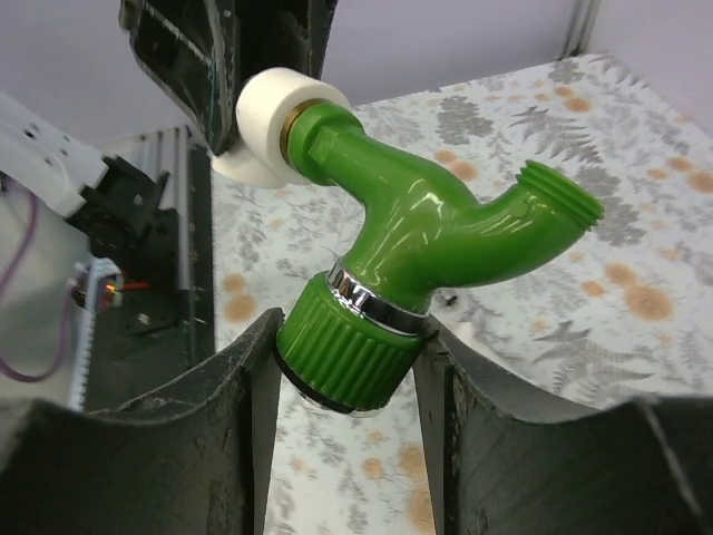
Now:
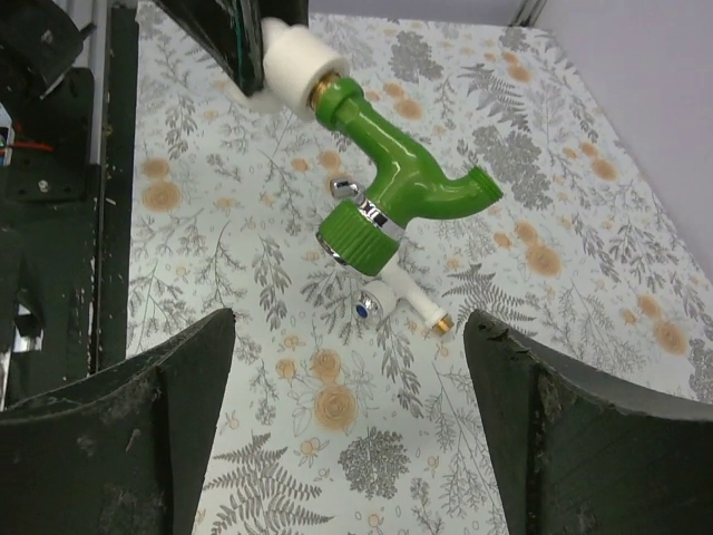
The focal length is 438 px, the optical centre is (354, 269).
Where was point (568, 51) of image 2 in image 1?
[631, 66]
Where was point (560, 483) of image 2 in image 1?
on the gripper
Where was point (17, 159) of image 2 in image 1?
[125, 299]
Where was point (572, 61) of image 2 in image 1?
[637, 75]
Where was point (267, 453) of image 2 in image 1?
out of view
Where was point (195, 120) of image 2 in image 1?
[263, 231]
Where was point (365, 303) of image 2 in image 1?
hidden
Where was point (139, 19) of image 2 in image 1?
[209, 154]
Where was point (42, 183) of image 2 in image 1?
[141, 316]
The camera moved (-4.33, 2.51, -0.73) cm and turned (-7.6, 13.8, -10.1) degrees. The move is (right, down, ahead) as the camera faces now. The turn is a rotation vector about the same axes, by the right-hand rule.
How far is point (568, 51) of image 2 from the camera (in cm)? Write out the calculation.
Same point in image 1: (631, 66)
Lens distortion: small
With the camera's turn undone = (631, 66) rotated by (7.6, -13.8, 10.1) degrees = (545, 62)
Shift in x = 545 − 568 = -23 px
Pixels from centre = 545 − 354 = 191 px
Depth = (focal length × move right − pixels from centre × move ahead) / shift = (438 × (-4.33) − 191 × (-0.73)) / (-23) = (-1896.54 − (-139.43)) / (-23) = -1757.11 / (-23) = 76.4 cm
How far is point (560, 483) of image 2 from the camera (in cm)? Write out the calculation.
Same point in image 1: it moves with the camera, so can't triangulate
Depth ≈ 8.3 cm
